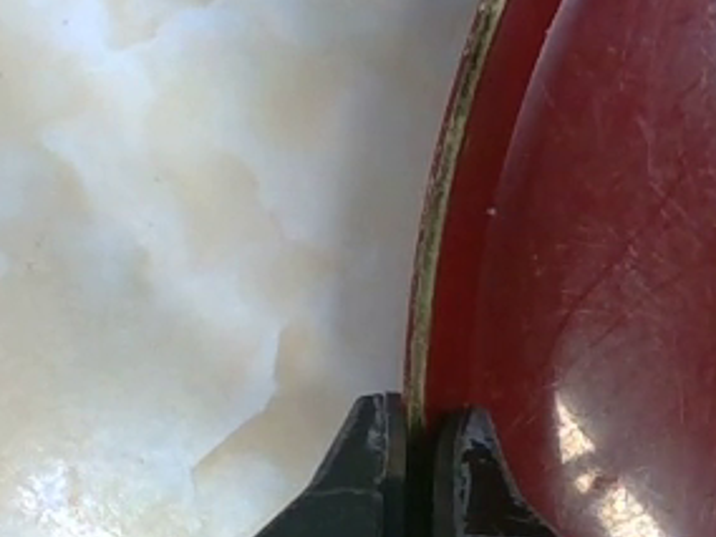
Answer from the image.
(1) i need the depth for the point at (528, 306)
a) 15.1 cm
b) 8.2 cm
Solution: a) 15.1 cm
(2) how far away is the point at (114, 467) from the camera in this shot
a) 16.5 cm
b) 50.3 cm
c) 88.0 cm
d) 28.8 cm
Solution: a) 16.5 cm
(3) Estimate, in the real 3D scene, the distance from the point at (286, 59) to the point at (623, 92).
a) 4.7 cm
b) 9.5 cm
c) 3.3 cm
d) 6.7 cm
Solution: a) 4.7 cm
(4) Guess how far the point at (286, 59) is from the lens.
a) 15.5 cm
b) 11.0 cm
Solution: a) 15.5 cm
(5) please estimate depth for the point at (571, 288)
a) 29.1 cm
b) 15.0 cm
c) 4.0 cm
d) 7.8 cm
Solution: b) 15.0 cm
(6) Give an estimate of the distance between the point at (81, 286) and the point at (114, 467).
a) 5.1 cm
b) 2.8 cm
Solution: b) 2.8 cm
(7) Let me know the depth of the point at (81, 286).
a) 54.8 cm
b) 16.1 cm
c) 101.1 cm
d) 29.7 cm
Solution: b) 16.1 cm
